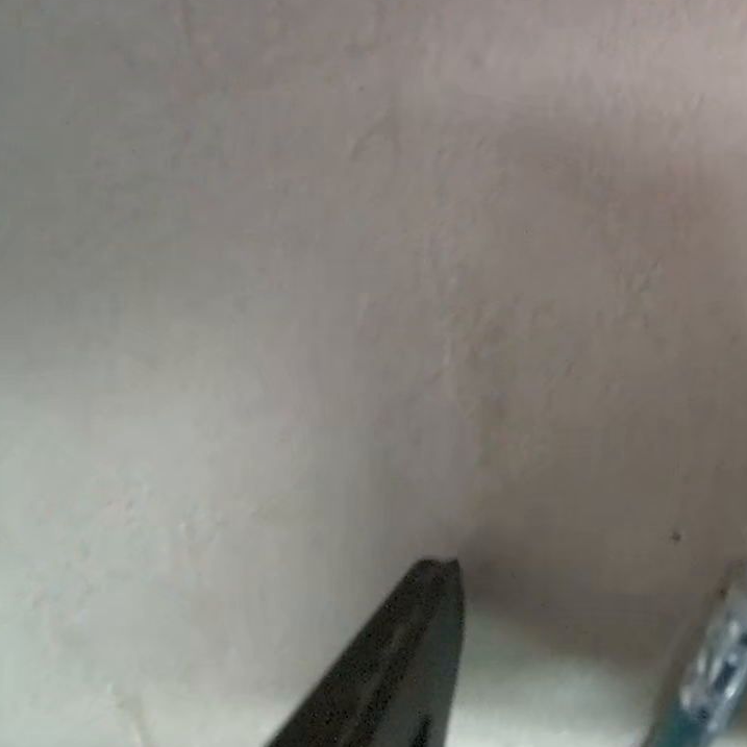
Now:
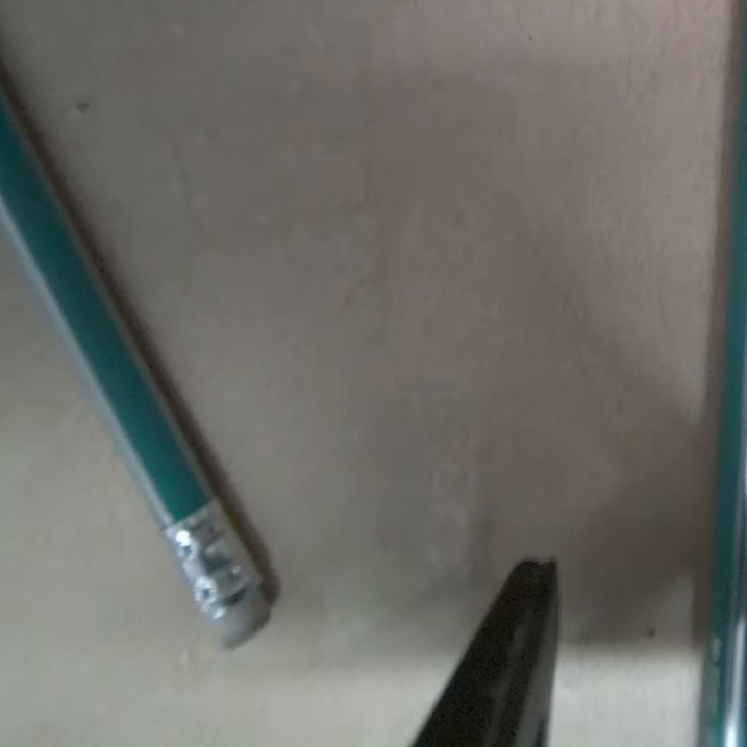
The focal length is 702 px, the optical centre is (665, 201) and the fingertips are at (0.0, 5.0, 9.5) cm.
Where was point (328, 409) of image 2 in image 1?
[334, 273]
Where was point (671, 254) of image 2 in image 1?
[711, 110]
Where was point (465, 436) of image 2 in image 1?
[477, 306]
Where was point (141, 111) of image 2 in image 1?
out of view
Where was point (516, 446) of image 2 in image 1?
[533, 320]
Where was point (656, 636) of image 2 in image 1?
[681, 541]
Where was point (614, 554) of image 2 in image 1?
[639, 445]
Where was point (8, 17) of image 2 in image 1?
out of view
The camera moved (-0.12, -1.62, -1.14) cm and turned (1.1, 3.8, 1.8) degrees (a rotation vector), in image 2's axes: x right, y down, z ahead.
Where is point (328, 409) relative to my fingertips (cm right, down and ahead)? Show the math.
Match in image 1: (334, 273)
Lens distortion: small
Without the rotation = (334, 273) rotated by (-1.1, -3.8, -1.8) degrees = (277, 301)
Shift in y = 301 - 409 = -108 px
Pixels from centre = 301 - 201 = 100 px
Depth = (focal length * move down - pixels from centre * move ahead) / shift = (702 * (-1.62) - 100 * (-1.14)) / (-108) = (-1137.24 - (-114)) / (-108) = -1023.24 / (-108) = 9.5 cm
Right of the camera = (x - centre x) * depth / focal length = (328 - 665) * 9.5 / 702 = -4.6 cm
Down from the camera = (y - centre y) * depth / focal length = (409 - 201) * 9.5 / 702 = 2.8 cm
Offset = (right, down, depth) - fingertips = (-4.6, 2.8, 9.5) - (0.0, 5.0, 9.5) = (-4.6, -2.2, 0.0) cm
Between the fingers? no
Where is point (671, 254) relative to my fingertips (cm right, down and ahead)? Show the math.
Match in image 1: (711, 110)
Lens distortion: small
Without the rotation = (711, 110) rotated by (-1.1, -3.8, -1.8) degrees = (662, 123)
Shift in y = 123 - 254 = -131 px
Pixels from centre = 123 - 201 = -78 px
Depth = (focal length * move down - pixels from centre * move ahead) / shift = (702 * (-1.62) - (-78) * (-1.14)) / (-131) = (-1137.24 - 88.92) / (-131) = -1226.16 / (-131) = 9.4 cm
Right of the camera = (x - centre x) * depth / focal length = (671 - 665) * 9.4 / 702 = 0.1 cm
Down from the camera = (y - centre y) * depth / focal length = (254 - 201) * 9.4 / 702 = 0.7 cm
Offset = (right, down, depth) - fingertips = (0.1, 0.7, 9.4) - (0.0, 5.0, 9.5) = (0.1, -4.3, -0.1) cm
Between the fingers? no
